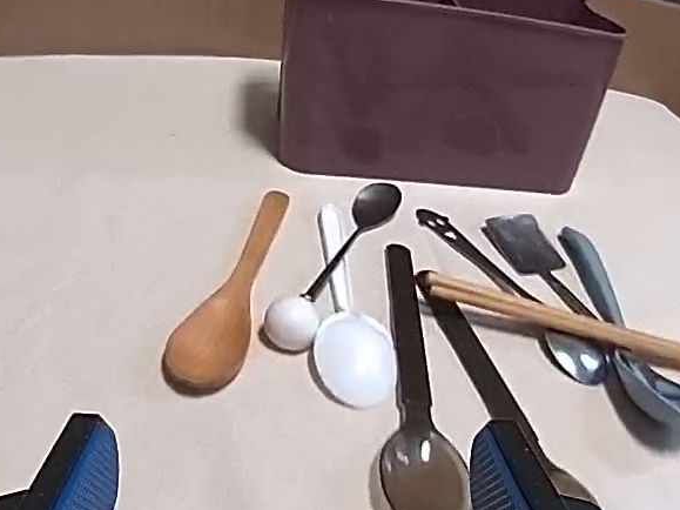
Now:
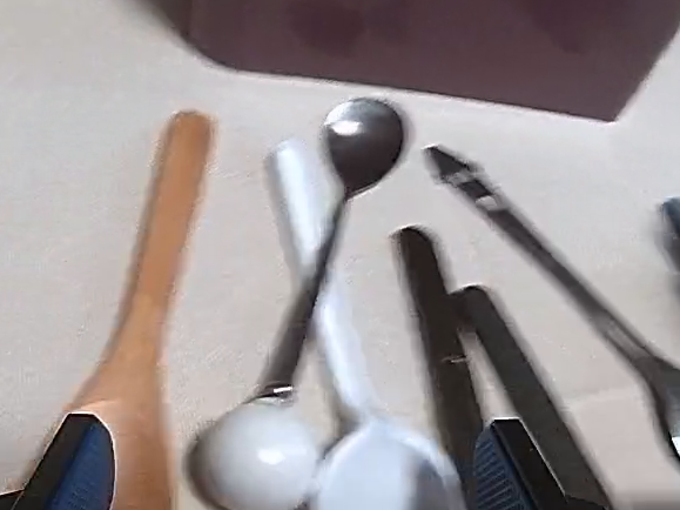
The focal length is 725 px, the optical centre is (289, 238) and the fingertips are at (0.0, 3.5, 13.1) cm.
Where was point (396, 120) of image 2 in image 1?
[396, 193]
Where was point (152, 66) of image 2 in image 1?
[256, 171]
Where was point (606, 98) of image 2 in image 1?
[553, 179]
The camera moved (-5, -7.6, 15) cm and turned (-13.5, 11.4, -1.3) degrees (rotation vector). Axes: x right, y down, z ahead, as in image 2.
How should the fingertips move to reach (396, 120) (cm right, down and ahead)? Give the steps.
In image 1: (396, 193)
Lens distortion: small
With the camera's turn undone = (396, 193) rotated by (13.5, -11.4, 1.3) degrees = (255, 17)
Disparity in x = 255 - 396 = -141 px
Pixels from centre = 255 - 289 = -34 px
Depth = (focal length × move right - pixels from centre × move ahead) / disparity = (725 × (-5) - (-34) × 15) / (-141) = (-3625 - (-510)) / (-141) = -3115 / (-141) = 22.1 cm
Right of the camera = (x - centre x) × depth / focal length = (396 - 289) × 22.1 / 725 = 3.3 cm
Down from the camera = (y - centre y) × depth / focal length = (120 - 238) × 22.1 / 725 = -3.6 cm
From the fingertips = (right, down, depth) - fingertips = (3.3, -3.6, 22.1) - (0.0, 3.5, 13.1) = (3.3, -7.1, 9.0) cm
Between the fingers? no
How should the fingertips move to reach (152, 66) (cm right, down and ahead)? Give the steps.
In image 1: (256, 171)
Lens distortion: too large to triangulate
Depth ≈ 21.7 cm
Right of the camera ≈ -4.2 cm
Down from the camera ≈ -5.3 cm
From the fingertips = (right, down, depth) - fingertips = (-4.2, -5.3, 21.7) - (0.0, 3.5, 13.1) = (-4.2, -8.8, 8.6) cm
Between the fingers? no
